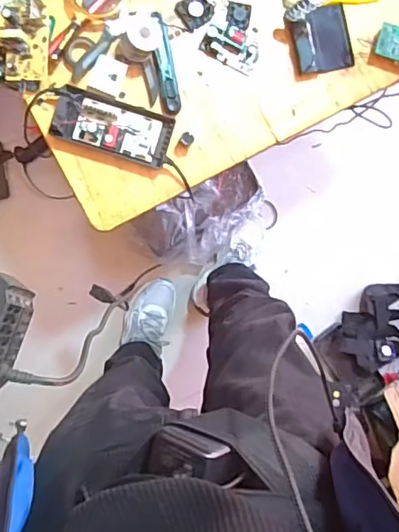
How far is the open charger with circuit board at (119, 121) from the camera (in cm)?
82.3
